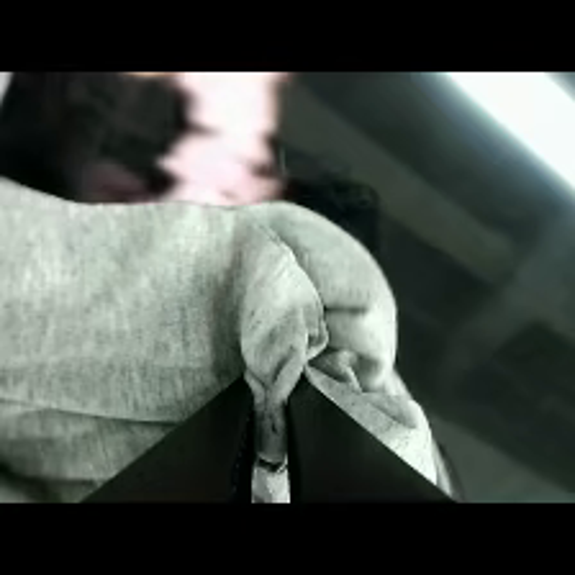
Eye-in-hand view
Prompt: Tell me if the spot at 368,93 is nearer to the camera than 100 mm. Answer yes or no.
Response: No.

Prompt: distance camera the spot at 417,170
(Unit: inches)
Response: 6.9 in.

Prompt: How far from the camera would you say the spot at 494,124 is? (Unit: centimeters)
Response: 16.8 cm.

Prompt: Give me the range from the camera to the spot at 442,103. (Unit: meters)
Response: 0.166 m.

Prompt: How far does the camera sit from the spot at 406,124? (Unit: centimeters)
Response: 16.8 cm.

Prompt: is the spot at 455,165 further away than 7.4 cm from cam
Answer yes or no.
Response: Yes.

